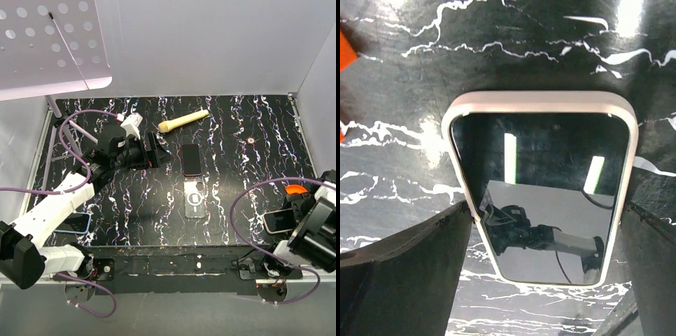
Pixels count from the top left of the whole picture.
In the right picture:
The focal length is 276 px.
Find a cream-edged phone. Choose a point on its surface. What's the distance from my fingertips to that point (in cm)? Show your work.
Where the fingertips would meet: pixel (545, 207), depth ≈ 14.9 cm
Cream-edged phone: pixel (541, 186), depth ≈ 12.8 cm
Ahead = object depth − fingertip depth = 12.8 − 14.9 = -2.1 cm
Right of the fingertips ≈ -0.2 cm
Down from the fingertips ≈ -1.3 cm
Total distance = √(ahead² + right² + down²) = √((-2.1)² + (-0.2)² + (-1.3)²) = 2.5 cm
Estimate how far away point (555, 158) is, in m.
0.116
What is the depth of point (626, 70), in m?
0.098
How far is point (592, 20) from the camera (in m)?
0.086
